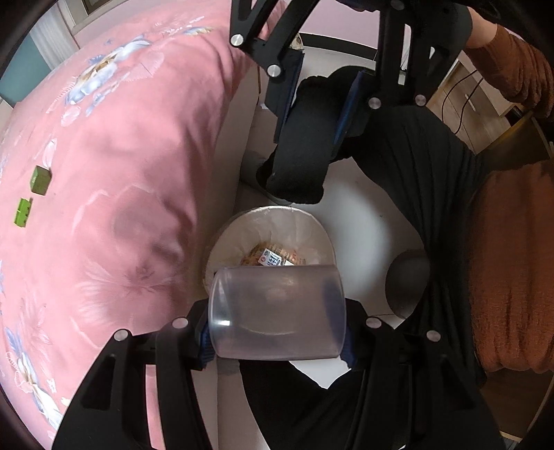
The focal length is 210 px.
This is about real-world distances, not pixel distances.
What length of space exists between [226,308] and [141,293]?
9.7cm

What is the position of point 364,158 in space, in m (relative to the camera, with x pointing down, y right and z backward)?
(-0.129, 0.152, -0.343)

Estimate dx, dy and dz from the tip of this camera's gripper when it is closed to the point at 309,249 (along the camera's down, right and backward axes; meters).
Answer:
(0.009, 0.071, -0.360)

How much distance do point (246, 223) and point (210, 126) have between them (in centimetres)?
24.7

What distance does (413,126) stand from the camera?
0.832 feet

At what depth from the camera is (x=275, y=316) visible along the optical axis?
0.263ft

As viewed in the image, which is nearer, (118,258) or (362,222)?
(118,258)

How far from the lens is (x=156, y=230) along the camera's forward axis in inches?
5.81

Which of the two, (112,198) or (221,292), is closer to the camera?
(221,292)

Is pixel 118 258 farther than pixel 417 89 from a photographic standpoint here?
Yes

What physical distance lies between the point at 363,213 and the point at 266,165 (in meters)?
0.383

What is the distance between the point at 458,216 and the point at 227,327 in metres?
0.317

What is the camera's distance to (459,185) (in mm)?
230

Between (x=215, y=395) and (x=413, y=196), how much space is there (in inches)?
29.01

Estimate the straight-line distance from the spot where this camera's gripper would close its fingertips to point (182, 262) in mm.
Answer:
97

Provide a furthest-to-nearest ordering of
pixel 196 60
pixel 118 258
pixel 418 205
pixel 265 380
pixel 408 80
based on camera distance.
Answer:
1. pixel 265 380
2. pixel 418 205
3. pixel 196 60
4. pixel 118 258
5. pixel 408 80

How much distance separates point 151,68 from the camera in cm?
15.2

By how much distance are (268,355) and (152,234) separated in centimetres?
12.6

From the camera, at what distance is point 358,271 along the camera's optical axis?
26.17 inches

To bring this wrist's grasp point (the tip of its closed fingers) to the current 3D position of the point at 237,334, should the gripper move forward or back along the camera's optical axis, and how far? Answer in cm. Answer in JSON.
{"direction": "back", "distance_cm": 5.4}

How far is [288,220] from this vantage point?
0.448 m

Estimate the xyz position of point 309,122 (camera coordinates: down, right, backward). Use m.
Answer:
(-0.059, 0.016, -0.104)

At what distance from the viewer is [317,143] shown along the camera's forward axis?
0.348ft

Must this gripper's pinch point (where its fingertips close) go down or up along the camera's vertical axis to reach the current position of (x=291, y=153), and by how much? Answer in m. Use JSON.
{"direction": "up", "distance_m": 0.075}

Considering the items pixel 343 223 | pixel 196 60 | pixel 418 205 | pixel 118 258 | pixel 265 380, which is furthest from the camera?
pixel 343 223

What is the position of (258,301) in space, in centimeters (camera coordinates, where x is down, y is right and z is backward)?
(2.9, -0.8, -8.4)

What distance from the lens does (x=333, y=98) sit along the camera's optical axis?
0.105m
